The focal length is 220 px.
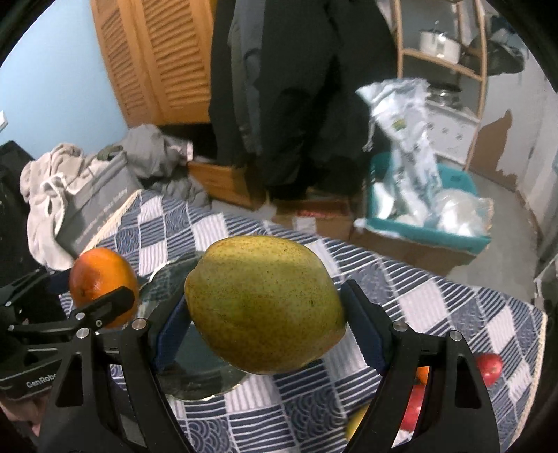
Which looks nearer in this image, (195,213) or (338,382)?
(338,382)

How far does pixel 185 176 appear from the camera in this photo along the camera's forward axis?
3.037 feet

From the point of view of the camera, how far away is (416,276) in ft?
0.92

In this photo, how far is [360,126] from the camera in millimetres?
442

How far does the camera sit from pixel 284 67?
1.184 ft

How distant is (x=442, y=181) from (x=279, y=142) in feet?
1.67

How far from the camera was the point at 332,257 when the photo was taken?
332 millimetres

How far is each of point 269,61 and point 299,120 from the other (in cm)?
15.8

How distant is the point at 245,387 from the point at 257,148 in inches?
21.33

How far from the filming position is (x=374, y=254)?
0.32 meters

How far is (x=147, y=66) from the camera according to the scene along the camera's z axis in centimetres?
57.0

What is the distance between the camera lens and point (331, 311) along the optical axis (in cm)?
8.7

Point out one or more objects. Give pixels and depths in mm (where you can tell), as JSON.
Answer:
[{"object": "yellow-green speckled mango", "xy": [263, 303], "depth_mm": 78}, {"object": "teal basket", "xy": [429, 223], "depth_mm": 411}, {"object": "plate", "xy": [195, 348], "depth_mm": 276}, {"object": "red apple", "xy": [490, 365]}]

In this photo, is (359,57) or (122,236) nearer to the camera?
(359,57)

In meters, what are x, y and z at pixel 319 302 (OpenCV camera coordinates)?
(0.021, 0.032, 0.084)

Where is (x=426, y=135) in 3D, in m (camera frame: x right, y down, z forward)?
(0.415, -0.240, 0.422)

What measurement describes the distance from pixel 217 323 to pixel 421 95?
1.977ft

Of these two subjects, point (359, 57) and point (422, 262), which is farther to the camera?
point (422, 262)
